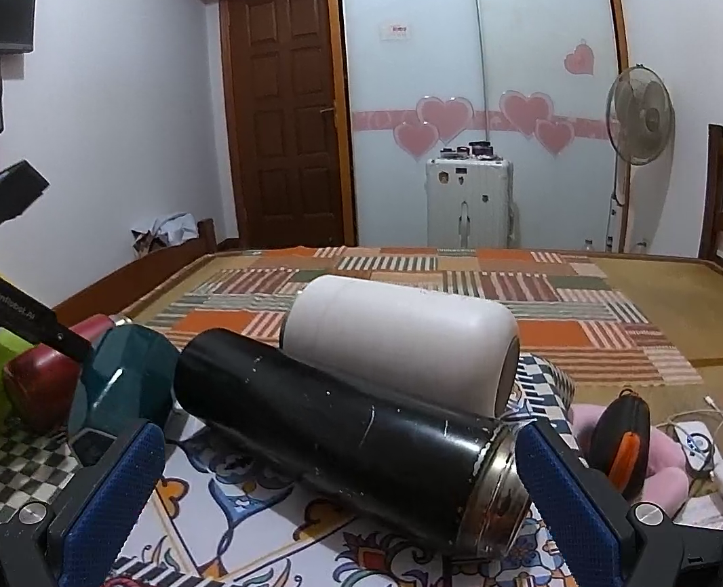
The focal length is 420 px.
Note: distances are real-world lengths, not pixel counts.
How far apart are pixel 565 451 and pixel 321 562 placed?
12.6 centimetres

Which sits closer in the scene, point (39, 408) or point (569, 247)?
point (39, 408)

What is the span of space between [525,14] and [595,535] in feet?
7.606

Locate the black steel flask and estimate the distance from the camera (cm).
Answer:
(344, 435), 16.8 cm

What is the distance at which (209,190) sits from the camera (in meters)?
2.675

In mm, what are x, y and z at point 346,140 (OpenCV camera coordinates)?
(-68, -776, 2033)

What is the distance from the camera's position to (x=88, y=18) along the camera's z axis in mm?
1287

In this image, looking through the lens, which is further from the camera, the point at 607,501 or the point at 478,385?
the point at 478,385

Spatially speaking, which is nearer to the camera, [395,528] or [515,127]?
[395,528]

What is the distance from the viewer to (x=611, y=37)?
161.2 cm

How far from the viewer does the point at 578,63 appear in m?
1.710

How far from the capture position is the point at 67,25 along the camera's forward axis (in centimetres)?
117.0

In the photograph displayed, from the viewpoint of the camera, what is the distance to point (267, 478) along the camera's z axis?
0.212 meters

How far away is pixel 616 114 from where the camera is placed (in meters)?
1.320

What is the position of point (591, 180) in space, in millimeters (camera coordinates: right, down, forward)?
(1210, -598, 1915)

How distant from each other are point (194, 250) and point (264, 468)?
126.6 cm

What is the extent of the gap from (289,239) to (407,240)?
1.026 metres

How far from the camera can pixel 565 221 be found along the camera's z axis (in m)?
2.017
